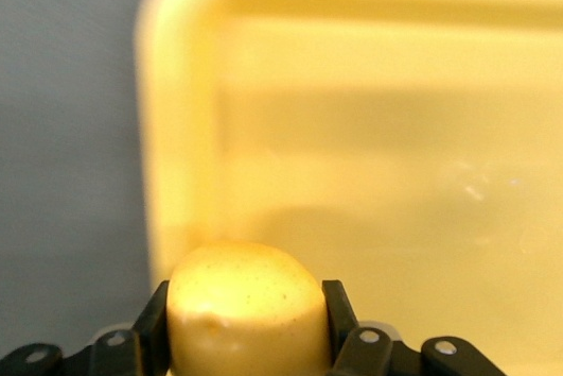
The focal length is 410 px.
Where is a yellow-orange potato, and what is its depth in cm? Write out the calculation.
Pixel: (244, 312)
Edges: (168, 327), (328, 327)
Span in the image = 328 − 168 = 160 px
True span ≈ 5.1 cm
Depth = focal length × true span / span in the image = 410 × 5.1 / 160 = 13.1 cm
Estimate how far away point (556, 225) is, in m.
0.220
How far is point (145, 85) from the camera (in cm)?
17.8
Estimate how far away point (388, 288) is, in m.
0.219
